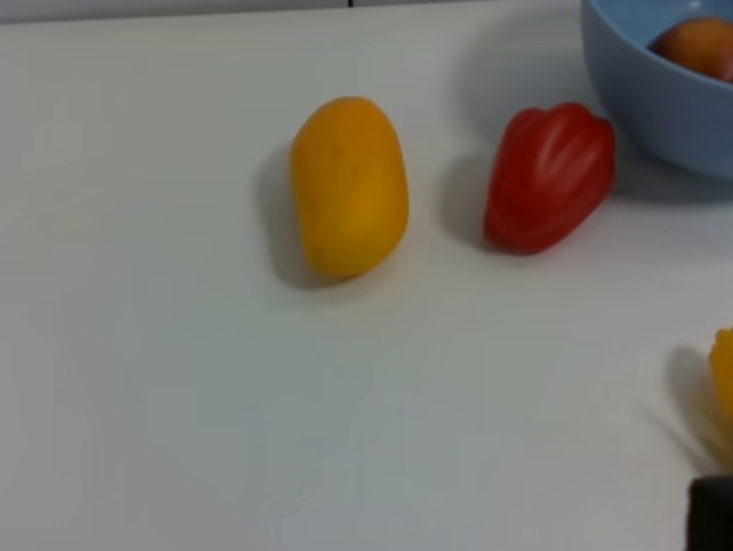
To pick up the mango, how wide is it across? 2.1 inches
Tell me the distance from the viewpoint to the mango. 15.6 inches
In this picture, how far from the camera is the bowl? 16.0 inches
